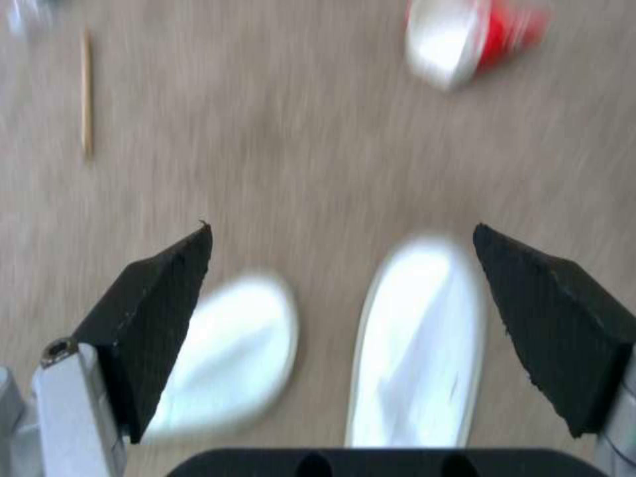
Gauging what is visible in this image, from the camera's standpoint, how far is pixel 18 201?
1.783ft

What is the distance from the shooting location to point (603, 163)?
0.320m

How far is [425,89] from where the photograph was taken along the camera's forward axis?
40.5 centimetres

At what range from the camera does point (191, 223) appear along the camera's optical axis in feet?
1.412

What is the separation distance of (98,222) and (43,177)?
6.74 inches

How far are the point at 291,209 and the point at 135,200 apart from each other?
9.83 inches

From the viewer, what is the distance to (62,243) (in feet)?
1.581

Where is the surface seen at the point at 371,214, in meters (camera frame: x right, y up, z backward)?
(0.060, 0.022, -0.367)

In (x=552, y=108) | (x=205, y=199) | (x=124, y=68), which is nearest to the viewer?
(x=552, y=108)

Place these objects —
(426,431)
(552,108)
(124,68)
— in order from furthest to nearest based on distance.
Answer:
(124,68) > (552,108) > (426,431)

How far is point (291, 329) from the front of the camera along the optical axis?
33.2 centimetres

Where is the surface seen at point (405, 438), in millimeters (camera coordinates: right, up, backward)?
(72, -124, -268)

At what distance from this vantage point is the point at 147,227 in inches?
17.64

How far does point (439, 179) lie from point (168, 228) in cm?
35.2

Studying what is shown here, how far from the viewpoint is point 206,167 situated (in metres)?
0.458

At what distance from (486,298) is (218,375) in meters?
0.273

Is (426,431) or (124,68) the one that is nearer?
(426,431)

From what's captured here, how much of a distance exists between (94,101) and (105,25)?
0.173m

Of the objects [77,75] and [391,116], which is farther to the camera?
[77,75]

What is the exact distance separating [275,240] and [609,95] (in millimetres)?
386

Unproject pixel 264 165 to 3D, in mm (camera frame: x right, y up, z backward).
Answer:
(-73, 75, -431)

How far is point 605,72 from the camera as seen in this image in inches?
13.85

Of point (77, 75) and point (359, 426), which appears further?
point (77, 75)
